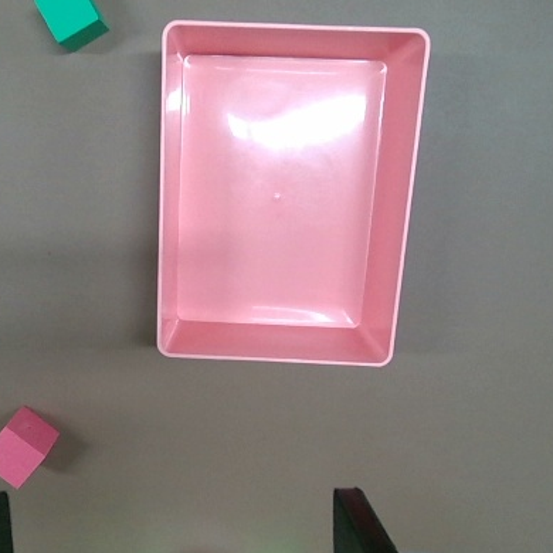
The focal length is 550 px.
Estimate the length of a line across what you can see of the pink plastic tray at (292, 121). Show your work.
Physical size ≈ 32.6 cm
Edges: (285, 360), (296, 26)
Size in the image = √((296 - 285)² + (360 - 26)²) = 334 px
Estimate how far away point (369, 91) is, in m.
0.589
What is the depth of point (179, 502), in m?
0.724
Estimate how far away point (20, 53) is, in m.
0.594
